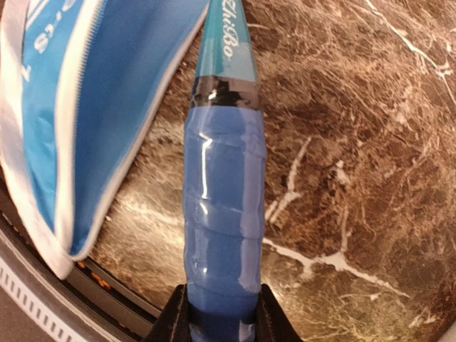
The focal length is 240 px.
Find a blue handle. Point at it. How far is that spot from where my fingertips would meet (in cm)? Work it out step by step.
Where the fingertips would meet: pixel (222, 295), depth ≈ 9.4 cm
Blue handle: pixel (225, 144), depth ≈ 6.7 cm
Forward = object depth − fingertip depth = 6.7 − 9.4 = -2.7 cm
Right of the fingertips ≈ 0.1 cm
Down from the fingertips ≈ -5.9 cm
Distance = √(forward² + right² + down²) = √((-2.7)² + 0.1² + (-5.9)²) = 6.5 cm
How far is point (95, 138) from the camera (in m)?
0.17
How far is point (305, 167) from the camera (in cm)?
17.2
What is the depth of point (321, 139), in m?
0.17
